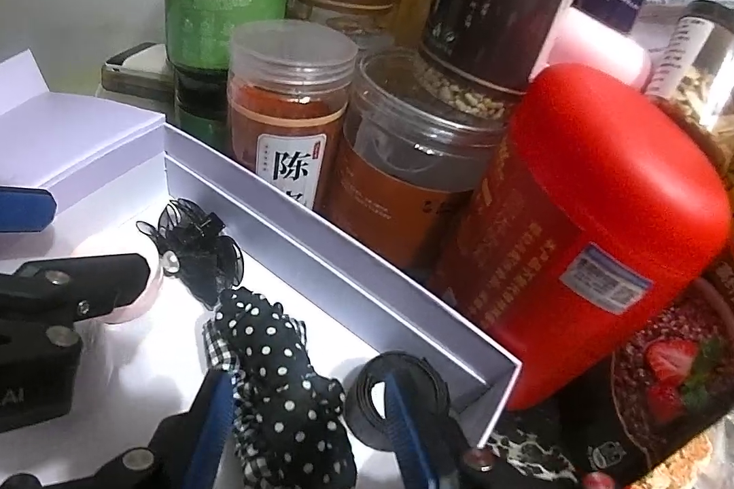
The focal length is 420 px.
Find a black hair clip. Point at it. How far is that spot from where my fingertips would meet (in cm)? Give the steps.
Where the fingertips would meet: pixel (312, 390), depth: about 12.9 cm
Black hair clip: pixel (191, 243), depth: about 21.2 cm
Ahead = object depth - fingertip depth = 21.2 - 12.9 = 8.3 cm
Right of the fingertips: about -6.2 cm
Down from the fingertips: about -5.3 cm
Total distance = sqrt(ahead^2 + right^2 + down^2) = sqrt(8.3^2 + (-6.2)^2 + (-5.3)^2) = 11.6 cm
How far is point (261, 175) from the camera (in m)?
0.202
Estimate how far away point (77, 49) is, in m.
0.389
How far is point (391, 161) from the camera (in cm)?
18.6
